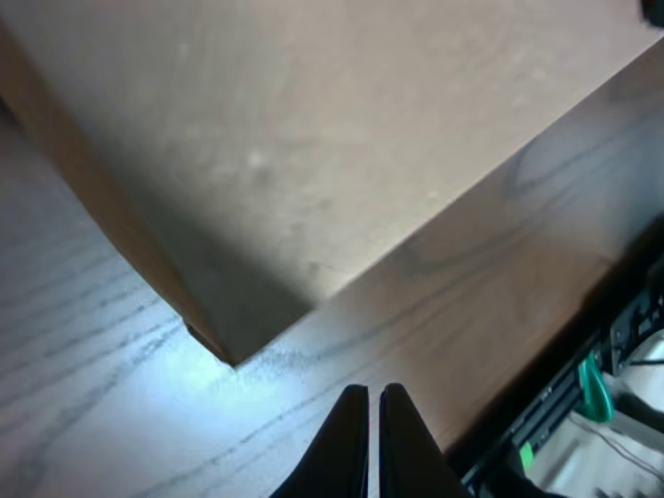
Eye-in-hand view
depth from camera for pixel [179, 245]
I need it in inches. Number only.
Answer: 3.2
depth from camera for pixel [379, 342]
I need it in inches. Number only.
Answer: 10.2
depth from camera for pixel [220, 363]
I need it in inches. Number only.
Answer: 8.3
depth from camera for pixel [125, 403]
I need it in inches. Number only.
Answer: 7.6
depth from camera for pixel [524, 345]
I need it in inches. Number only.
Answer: 13.5
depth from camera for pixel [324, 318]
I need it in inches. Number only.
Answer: 9.3
